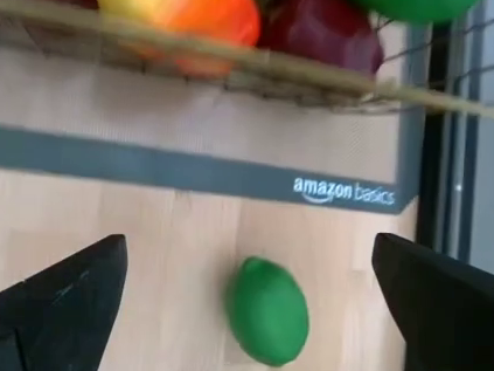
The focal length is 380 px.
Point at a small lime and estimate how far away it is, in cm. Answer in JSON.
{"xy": [269, 311], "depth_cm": 21.5}
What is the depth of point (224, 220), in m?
0.26
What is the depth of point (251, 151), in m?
0.27
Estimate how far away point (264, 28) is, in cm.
22.8
